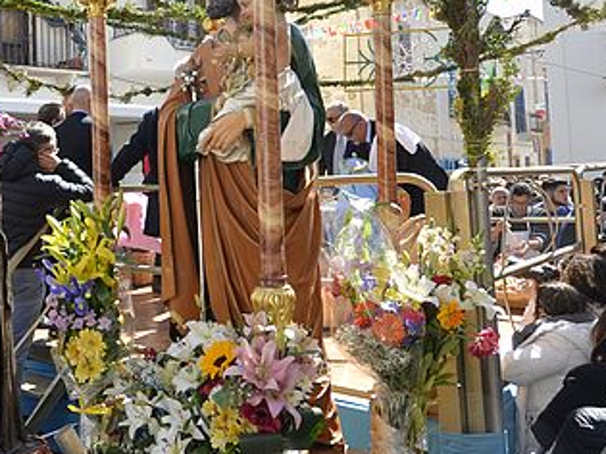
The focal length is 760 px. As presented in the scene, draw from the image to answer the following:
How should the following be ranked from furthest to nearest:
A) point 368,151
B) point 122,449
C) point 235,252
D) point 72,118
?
point 368,151 > point 72,118 > point 235,252 > point 122,449

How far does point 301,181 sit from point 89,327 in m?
1.10

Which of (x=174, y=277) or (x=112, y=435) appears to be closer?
(x=112, y=435)

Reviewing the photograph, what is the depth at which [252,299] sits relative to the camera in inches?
114

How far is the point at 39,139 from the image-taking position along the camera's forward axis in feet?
16.2

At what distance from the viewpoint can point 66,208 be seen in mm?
5165

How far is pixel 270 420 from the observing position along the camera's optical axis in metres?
2.45

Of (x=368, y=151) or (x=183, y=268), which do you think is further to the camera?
(x=368, y=151)

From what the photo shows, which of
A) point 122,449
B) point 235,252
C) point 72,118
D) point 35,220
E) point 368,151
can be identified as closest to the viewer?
point 122,449

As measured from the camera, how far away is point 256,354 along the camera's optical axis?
2.43m

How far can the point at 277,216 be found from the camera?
9.73 feet

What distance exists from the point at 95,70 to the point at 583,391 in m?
2.51

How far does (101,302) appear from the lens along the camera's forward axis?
303cm

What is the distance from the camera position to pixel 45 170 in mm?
5119

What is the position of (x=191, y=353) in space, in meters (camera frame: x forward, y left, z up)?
(2.54, 0.38, -0.42)

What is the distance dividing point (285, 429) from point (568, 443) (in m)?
1.08

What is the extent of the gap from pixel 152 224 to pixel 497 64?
3211 millimetres

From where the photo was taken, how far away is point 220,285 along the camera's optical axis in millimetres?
3228

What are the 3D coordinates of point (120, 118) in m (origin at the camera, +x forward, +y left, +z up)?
(14.49, 3.61, 2.14)

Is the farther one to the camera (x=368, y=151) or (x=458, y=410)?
(x=368, y=151)

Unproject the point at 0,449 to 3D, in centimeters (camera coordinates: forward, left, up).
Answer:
(383, 158, -117)

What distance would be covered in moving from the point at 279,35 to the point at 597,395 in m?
1.86

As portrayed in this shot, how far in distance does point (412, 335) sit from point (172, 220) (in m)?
1.09
